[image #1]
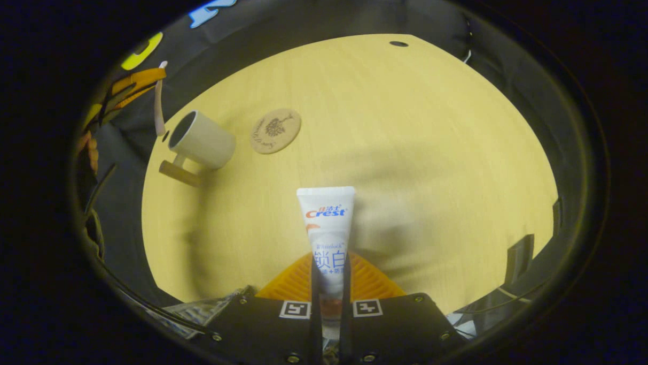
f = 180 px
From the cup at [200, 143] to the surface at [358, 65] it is 0.330m.
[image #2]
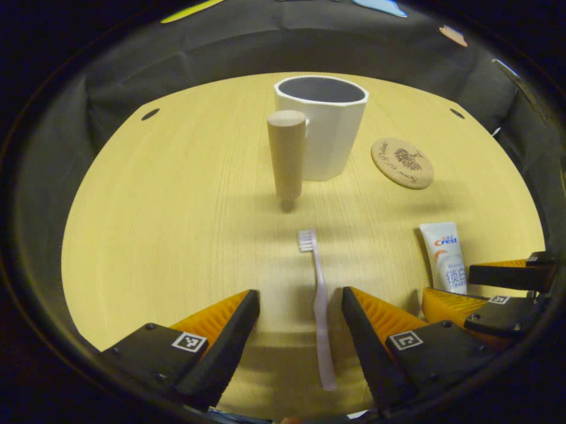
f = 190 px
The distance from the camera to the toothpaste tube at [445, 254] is 0.124m.
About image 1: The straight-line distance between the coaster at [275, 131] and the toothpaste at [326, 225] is 0.199m.
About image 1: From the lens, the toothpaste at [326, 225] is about 0.122m away.
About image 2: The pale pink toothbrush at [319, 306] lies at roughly 0.135m from the camera.
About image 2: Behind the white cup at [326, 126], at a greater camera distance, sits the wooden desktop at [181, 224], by 0.052m.
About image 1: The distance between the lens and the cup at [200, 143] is 0.197m.
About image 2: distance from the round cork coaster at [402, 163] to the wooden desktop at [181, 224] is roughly 0.274m
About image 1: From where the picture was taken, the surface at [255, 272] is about 0.194m away.
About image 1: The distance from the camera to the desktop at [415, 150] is 0.186m.
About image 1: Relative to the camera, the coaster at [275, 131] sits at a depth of 0.253m.
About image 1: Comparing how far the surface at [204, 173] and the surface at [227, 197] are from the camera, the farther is the surface at [204, 173].
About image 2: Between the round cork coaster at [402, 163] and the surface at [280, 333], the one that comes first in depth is the surface at [280, 333].
